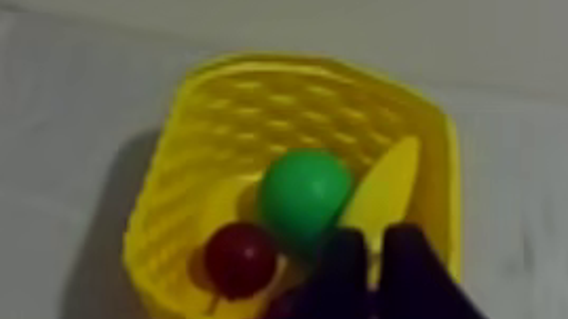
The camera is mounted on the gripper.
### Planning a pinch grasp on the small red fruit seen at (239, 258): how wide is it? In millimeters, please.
51 millimeters

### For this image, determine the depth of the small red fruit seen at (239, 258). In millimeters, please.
521 millimeters

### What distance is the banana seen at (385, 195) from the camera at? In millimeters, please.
545 millimeters

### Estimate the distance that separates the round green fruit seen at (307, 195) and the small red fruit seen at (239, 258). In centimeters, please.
6.7 centimeters

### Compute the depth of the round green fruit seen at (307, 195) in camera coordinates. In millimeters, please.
558 millimeters

